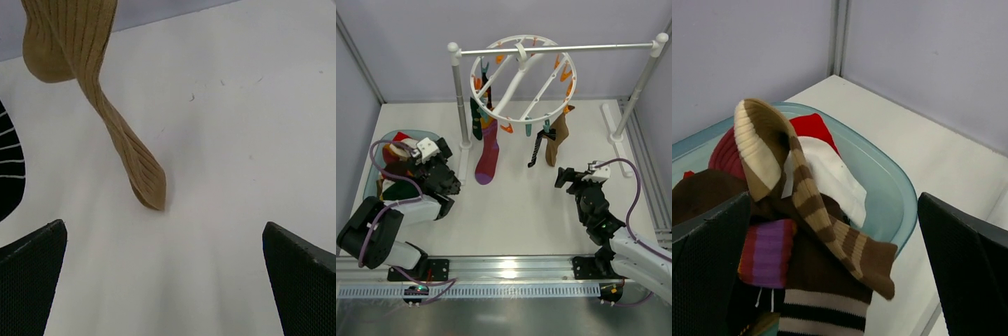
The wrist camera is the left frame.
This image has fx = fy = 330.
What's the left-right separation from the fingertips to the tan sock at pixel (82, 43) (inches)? Best guess: 1.8 inches left.
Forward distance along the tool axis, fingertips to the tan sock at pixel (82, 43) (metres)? Looks like 0.092 metres.
